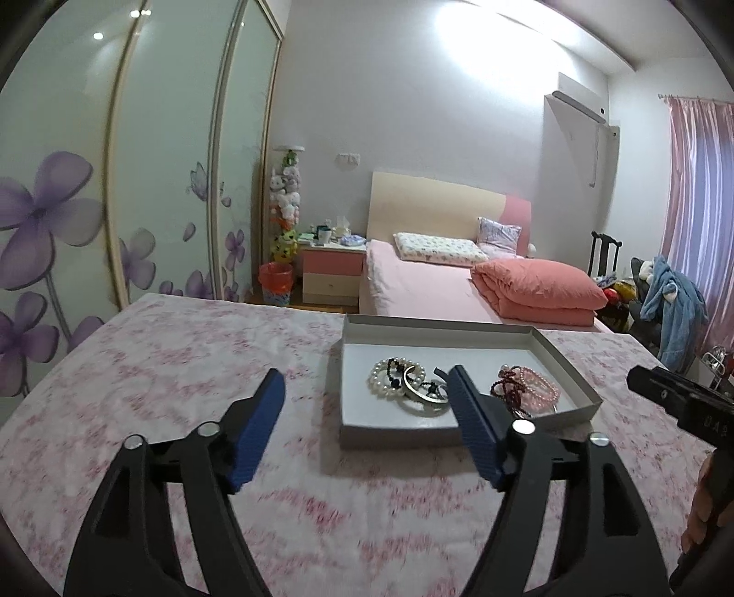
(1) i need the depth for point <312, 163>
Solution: 206.8 cm.
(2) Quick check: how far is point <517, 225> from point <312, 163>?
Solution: 184.9 cm.
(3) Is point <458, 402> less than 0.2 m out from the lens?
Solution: Yes.
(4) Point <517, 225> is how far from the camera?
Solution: 223.9 cm.
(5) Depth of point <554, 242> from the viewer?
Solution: 239.1 cm.
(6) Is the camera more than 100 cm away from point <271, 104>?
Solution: Yes.
